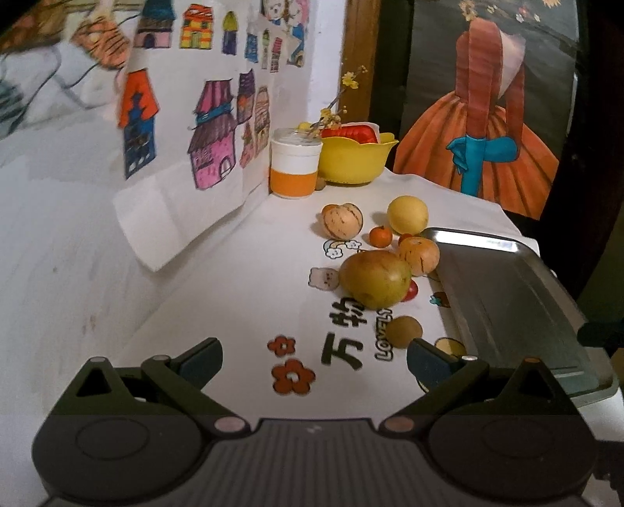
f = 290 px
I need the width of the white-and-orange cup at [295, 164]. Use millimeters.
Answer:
About 76 millimeters, judging by the image.
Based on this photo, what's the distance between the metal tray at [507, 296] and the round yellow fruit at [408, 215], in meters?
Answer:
Somewhere around 0.167 meters.
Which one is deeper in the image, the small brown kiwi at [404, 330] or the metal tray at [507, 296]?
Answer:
The metal tray.
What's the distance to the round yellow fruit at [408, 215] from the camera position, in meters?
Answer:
It's roughly 0.363 meters from the lens.
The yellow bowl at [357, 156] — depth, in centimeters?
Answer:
The yellow bowl at [357, 156] sits about 47.1 centimeters away.
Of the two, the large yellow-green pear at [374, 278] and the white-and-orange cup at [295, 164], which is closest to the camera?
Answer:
The nearer one is the large yellow-green pear.
